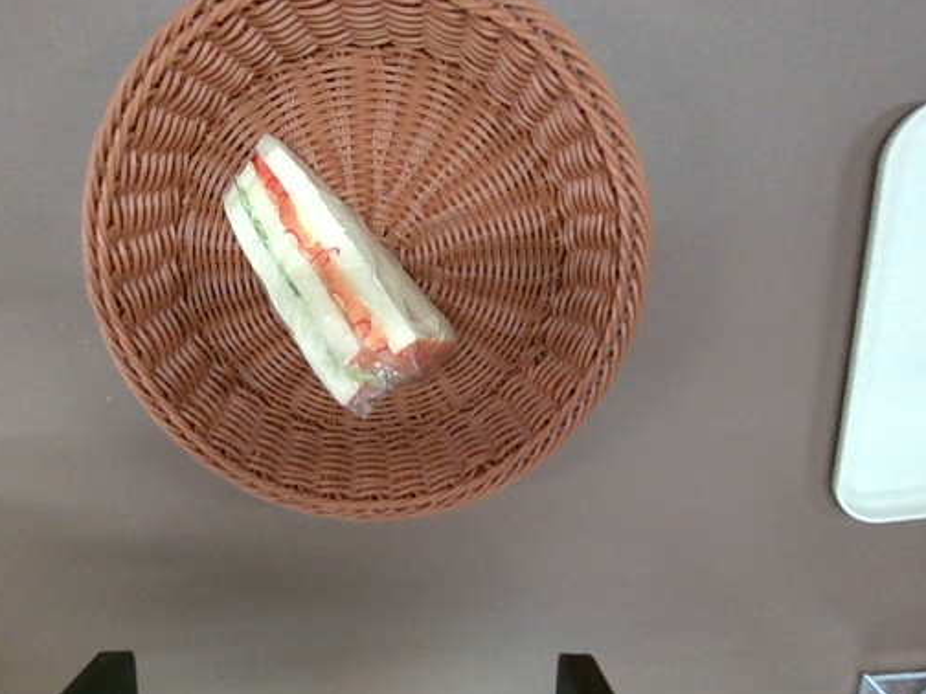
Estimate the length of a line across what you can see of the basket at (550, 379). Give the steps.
Real size ≈ 28.8 cm
Edges: (83, 252), (647, 252)
Size in the image = 647 − 83 = 564 px
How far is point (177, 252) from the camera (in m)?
0.41
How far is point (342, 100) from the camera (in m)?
0.37
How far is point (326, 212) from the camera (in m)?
0.34
